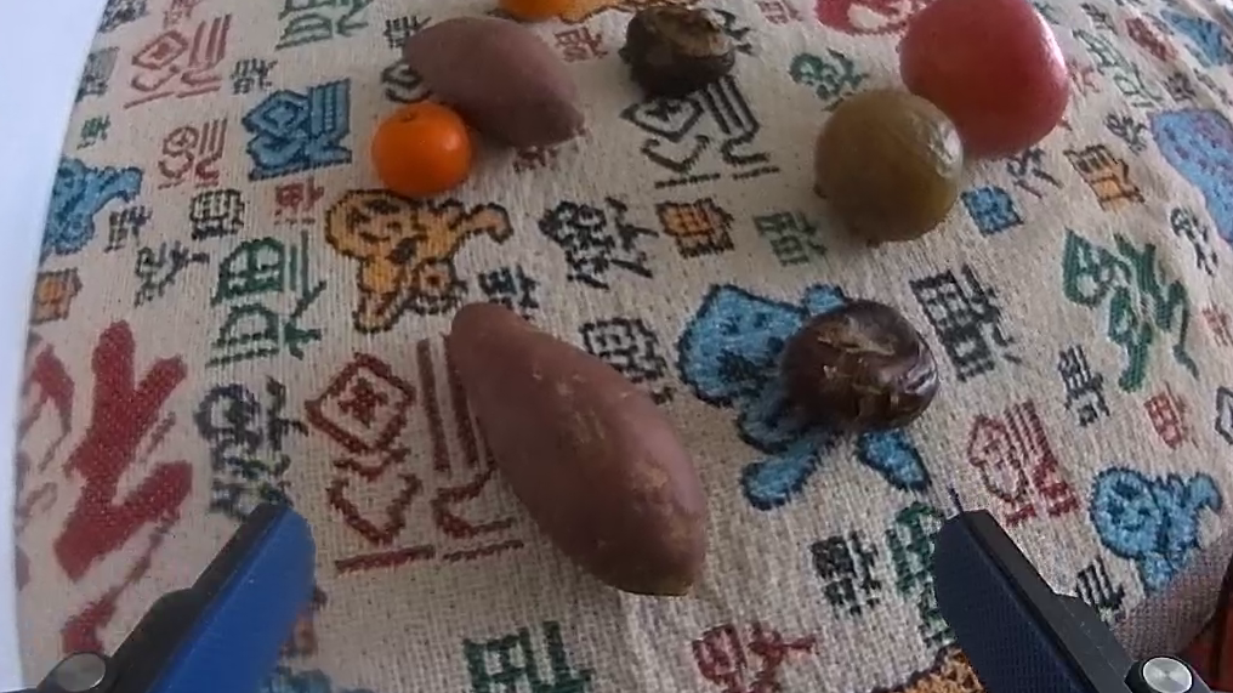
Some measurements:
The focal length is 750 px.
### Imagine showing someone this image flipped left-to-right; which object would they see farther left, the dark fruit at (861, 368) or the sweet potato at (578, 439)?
the dark fruit

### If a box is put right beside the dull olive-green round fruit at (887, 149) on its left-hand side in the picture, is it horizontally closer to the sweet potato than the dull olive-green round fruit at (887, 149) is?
yes

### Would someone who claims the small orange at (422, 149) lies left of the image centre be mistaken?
no

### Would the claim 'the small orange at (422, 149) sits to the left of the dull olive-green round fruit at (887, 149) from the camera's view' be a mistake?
no

